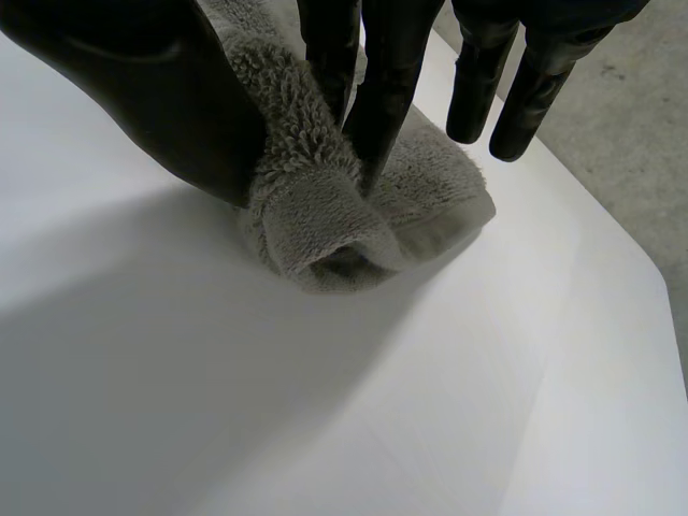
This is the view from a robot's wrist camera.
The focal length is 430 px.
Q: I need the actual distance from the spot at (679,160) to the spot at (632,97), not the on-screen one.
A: 9.3 cm
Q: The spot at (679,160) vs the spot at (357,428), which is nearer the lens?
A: the spot at (357,428)
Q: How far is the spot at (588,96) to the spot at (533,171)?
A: 16.7 cm
